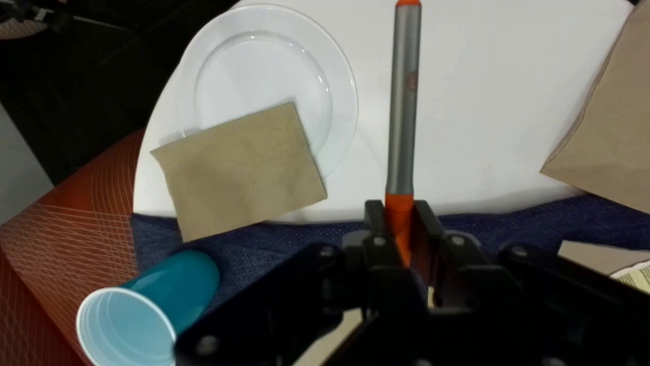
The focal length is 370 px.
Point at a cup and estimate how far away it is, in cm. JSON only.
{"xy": [177, 289], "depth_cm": 34.6}
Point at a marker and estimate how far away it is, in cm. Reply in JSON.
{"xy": [403, 102], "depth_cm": 14.9}
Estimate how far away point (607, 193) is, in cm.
32.1
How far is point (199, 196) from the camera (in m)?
0.39
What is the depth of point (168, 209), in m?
0.41
